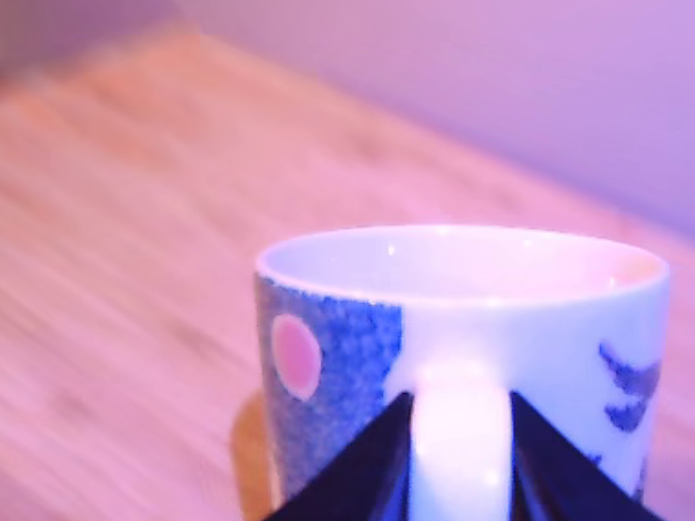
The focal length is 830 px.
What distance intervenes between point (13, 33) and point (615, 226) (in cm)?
56.2

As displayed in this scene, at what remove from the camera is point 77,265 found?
0.34 metres

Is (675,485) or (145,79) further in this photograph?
(145,79)

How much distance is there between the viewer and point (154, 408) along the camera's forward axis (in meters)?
0.28

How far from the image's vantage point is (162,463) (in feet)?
0.86

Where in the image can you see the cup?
(345, 351)

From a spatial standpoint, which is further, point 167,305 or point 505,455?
point 167,305

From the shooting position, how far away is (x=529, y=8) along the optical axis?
44.8 cm

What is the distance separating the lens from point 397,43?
0.51 meters

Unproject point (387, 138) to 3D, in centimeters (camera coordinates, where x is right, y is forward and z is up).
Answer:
(2.1, 42.7, 6.3)

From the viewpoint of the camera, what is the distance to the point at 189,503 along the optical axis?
0.25 m

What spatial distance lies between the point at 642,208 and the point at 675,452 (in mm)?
230

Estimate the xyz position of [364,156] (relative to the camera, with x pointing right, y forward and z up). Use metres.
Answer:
(0.008, 0.411, 0.051)

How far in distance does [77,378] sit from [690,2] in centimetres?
32.5

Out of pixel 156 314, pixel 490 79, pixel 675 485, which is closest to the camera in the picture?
pixel 675 485

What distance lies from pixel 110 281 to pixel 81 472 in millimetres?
89

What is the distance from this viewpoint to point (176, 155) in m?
0.41

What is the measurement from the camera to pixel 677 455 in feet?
0.88
